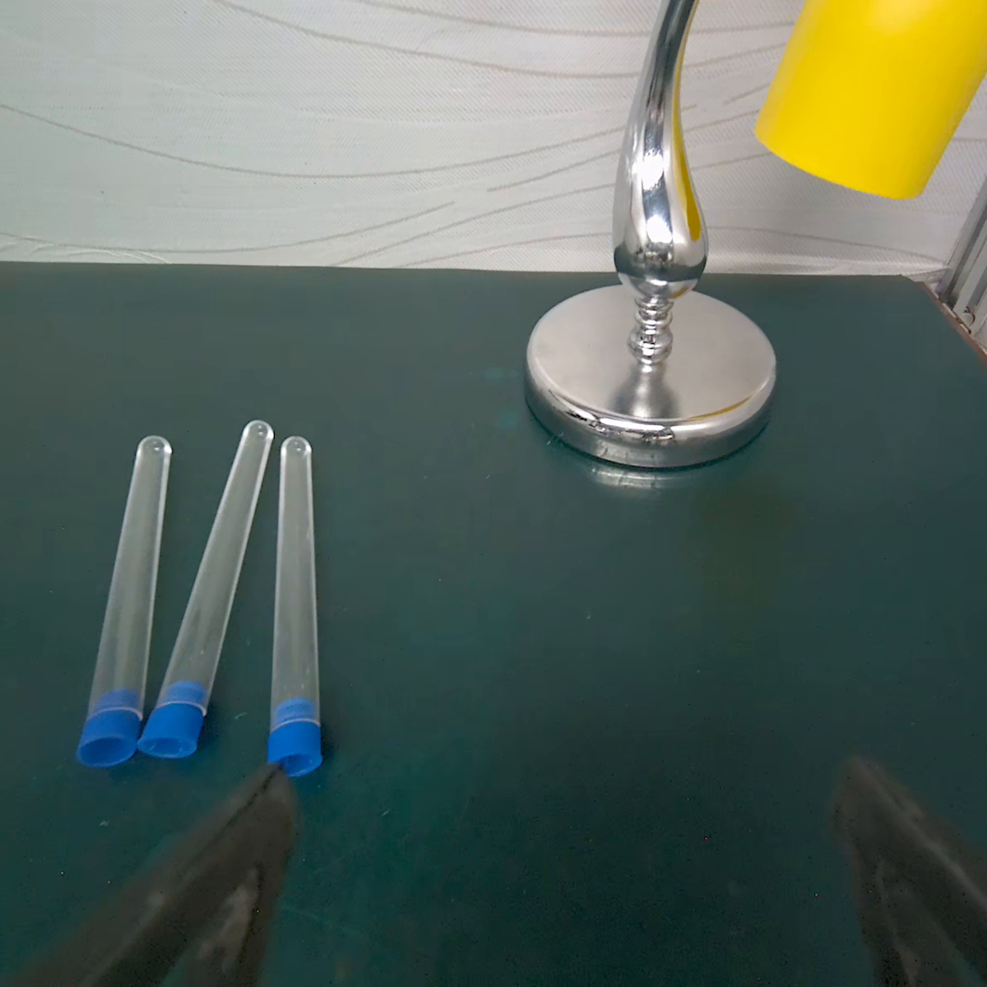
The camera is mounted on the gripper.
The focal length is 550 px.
1. how far is the hand from the bare test tube at (173,731) at the finger tips
Give it in cm. Just the number.
16.4
2. Is the pointing axis of your fingers within 2.9 centimetres of the chrome stand at (666,396)?
No
3. Sideways distance, fingertips to the blue stopper at (293,725) in cm? Just the number. Use signs: + is right.
-9.4
4. How far does the camera sit from the blue stopper at (293,725) in cm? Just the number.
19.0
